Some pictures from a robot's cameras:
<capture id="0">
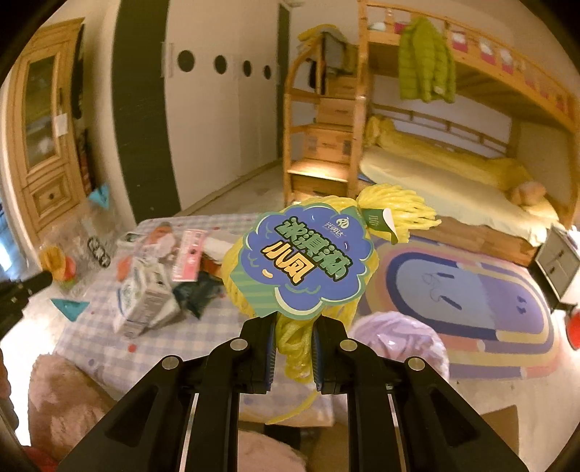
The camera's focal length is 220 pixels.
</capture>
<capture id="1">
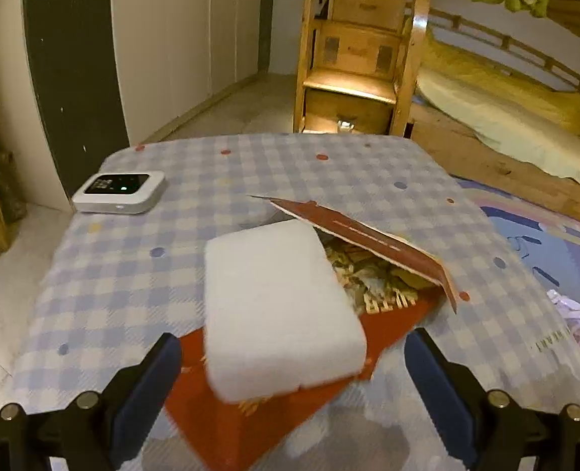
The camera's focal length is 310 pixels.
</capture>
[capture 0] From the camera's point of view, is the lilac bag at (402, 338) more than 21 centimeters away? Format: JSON {"value": true}
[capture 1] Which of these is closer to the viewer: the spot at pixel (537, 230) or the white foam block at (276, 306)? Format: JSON {"value": "white foam block at (276, 306)"}
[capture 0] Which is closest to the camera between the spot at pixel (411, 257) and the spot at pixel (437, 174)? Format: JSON {"value": "spot at pixel (411, 257)"}
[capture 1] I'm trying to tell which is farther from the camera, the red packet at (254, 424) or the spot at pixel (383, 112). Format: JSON {"value": "spot at pixel (383, 112)"}
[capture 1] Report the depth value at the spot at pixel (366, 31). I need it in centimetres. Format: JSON {"value_cm": 128.0}
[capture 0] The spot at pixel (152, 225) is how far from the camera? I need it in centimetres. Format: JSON {"value_cm": 54.5}
